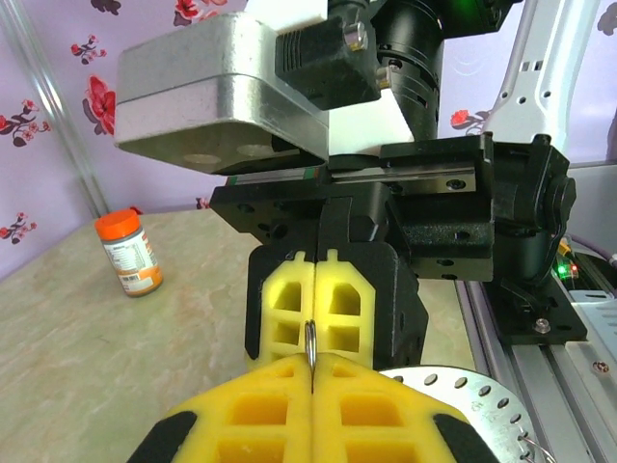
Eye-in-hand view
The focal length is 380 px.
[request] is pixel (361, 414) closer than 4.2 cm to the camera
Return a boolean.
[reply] false
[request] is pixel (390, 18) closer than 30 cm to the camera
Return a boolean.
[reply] true
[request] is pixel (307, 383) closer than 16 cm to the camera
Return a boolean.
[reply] true
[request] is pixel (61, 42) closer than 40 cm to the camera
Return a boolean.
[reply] false
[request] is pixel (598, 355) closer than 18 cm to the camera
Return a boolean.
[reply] false
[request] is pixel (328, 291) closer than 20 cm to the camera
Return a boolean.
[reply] true
